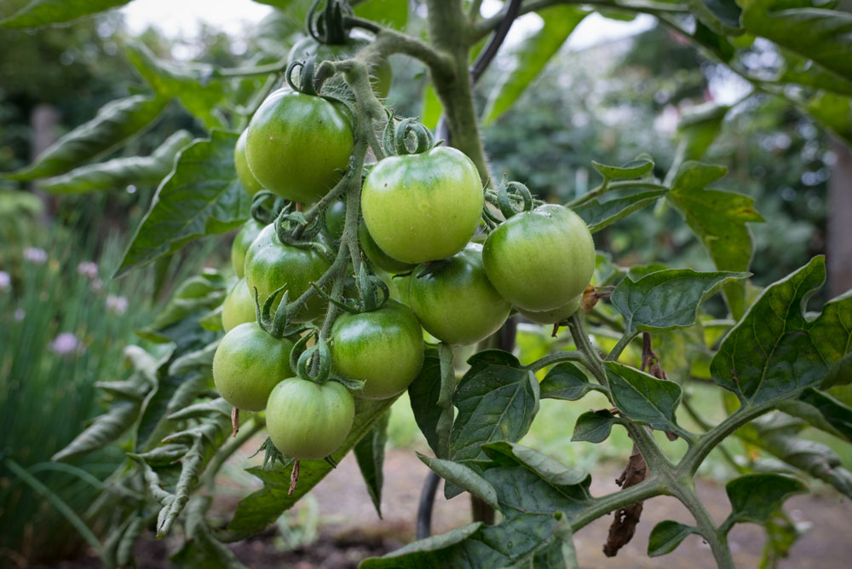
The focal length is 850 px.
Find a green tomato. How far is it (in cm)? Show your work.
Location: (423, 204)
Edges: (366, 225), (481, 182)
Apparent size = sqrt((481 - 366)**2 + (225 - 182)**2) = 123 px
Actual size ~ 4.8 cm
Distance = focal length * actual size / apparent size = 850 * 4.8 / 123 = 33.2 cm
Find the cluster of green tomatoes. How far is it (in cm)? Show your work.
Location: (392, 242)
Edges: (215, 352), (568, 209)
Apparent size = sqrt((568 - 215)**2 + (352 - 209)**2) = 381 px
Actual size ~ 15.6 cm
Distance = focal length * actual size / apparent size = 850 * 15.6 / 381 = 34.8 cm
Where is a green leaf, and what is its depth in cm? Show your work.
Location: (309, 478)
Edges: (222, 539), (394, 397)
Apparent size = sqrt((394 - 222)**2 + (539 - 397)**2) = 223 px
Actual size ~ 10.7 cm
Distance = focal length * actual size / apparent size = 850 * 10.7 / 223 = 40.8 cm
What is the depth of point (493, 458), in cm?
35.7
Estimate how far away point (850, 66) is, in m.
0.566
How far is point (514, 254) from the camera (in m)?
0.343
